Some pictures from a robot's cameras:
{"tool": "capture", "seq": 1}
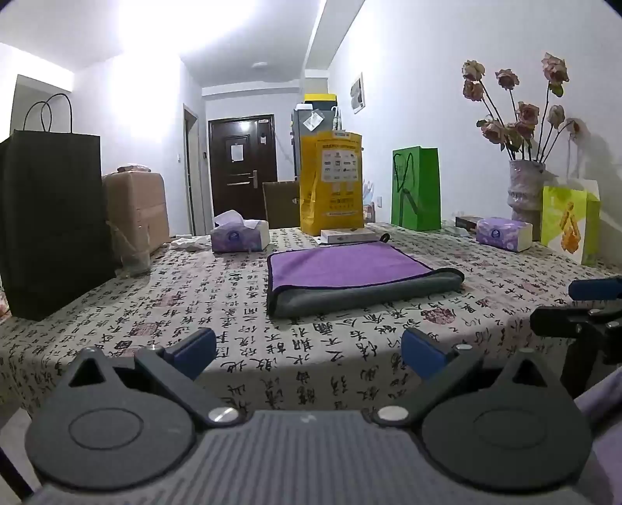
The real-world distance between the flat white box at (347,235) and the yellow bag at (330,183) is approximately 17.3 cm.
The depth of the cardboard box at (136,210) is 59.8 cm.
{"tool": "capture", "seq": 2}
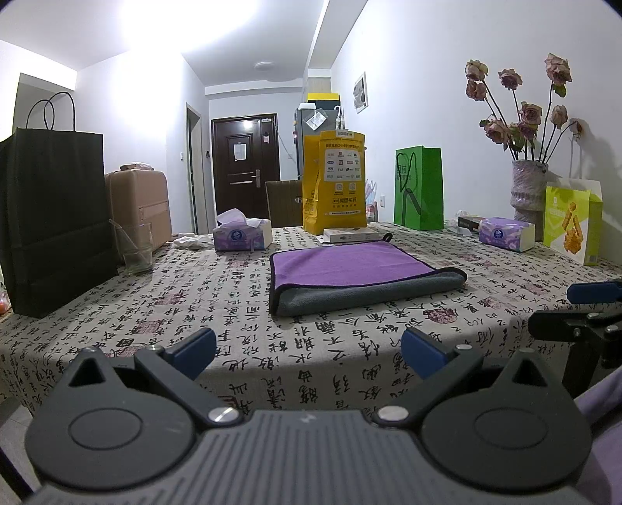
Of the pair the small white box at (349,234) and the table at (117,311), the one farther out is the small white box.
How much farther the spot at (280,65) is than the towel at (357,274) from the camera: 307.7 cm.
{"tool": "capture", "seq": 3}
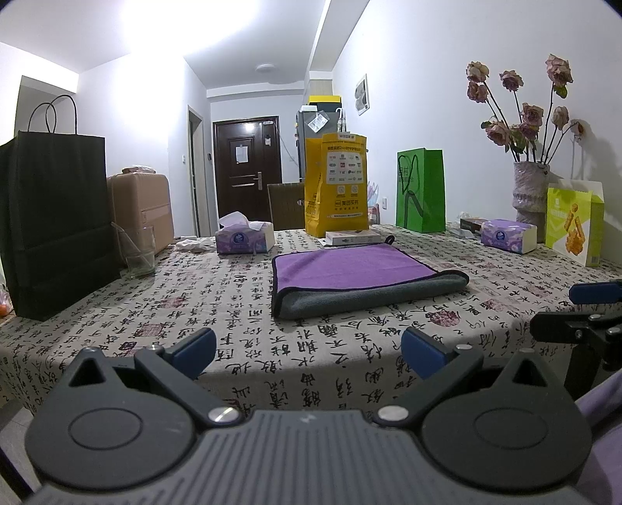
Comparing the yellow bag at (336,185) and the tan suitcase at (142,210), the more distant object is the yellow bag.
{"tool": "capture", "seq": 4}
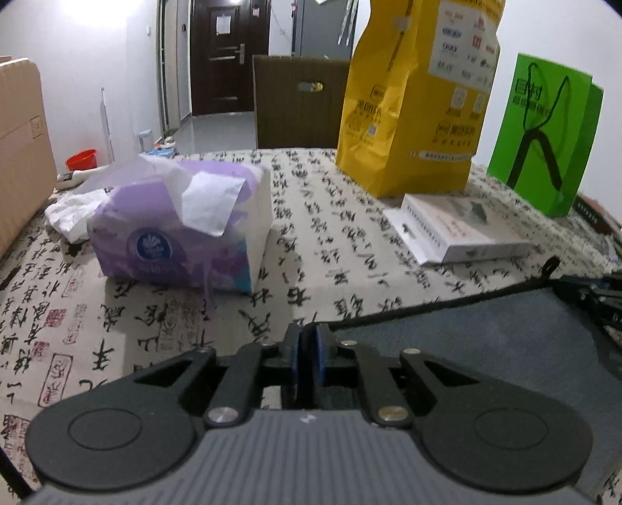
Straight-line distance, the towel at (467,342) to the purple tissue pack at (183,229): 19.3 cm.
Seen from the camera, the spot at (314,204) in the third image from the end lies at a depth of 84.7 cm.
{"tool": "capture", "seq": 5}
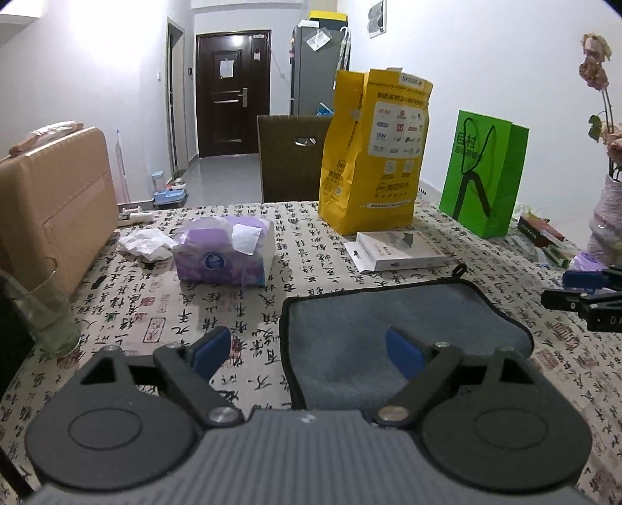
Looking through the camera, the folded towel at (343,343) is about 29.3 cm away.
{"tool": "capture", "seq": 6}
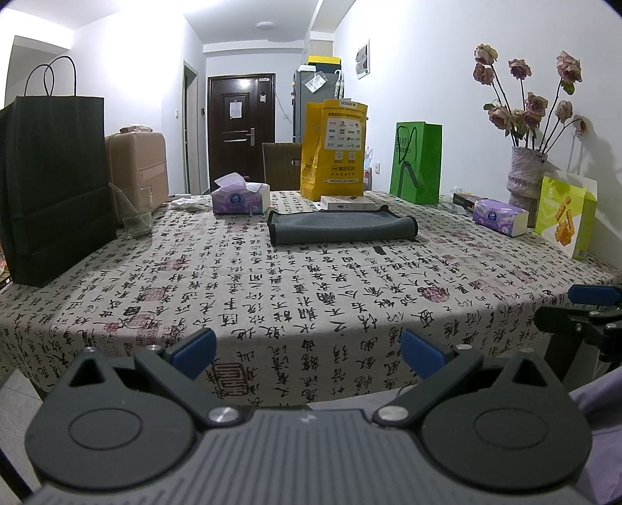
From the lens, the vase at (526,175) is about 64.3 cm away.
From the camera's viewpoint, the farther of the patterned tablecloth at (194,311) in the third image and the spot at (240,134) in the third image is the spot at (240,134) in the third image.
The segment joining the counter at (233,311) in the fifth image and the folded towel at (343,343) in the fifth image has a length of 14.5 cm.
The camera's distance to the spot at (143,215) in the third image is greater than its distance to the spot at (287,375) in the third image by 35.9 cm.
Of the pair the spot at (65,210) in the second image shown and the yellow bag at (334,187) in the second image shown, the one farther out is the yellow bag at (334,187) in the second image shown.
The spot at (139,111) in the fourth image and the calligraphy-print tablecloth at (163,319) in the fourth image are 275.1 cm apart.
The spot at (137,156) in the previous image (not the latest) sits 219.9 cm from the camera.
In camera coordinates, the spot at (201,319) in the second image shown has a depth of 35.0 cm.
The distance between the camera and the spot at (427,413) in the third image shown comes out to 6.0 cm.
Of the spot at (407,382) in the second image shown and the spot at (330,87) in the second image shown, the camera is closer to the spot at (407,382) in the second image shown.
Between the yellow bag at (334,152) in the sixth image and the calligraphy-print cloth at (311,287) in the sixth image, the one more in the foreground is the calligraphy-print cloth.
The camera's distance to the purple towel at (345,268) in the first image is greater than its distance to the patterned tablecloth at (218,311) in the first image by 14.5 cm.
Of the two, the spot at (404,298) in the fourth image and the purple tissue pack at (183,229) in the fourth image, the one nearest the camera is the purple tissue pack at (183,229) in the fourth image.
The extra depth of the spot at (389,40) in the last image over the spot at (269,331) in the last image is 133.6 cm.
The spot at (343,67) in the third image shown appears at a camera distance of 287.3 cm.
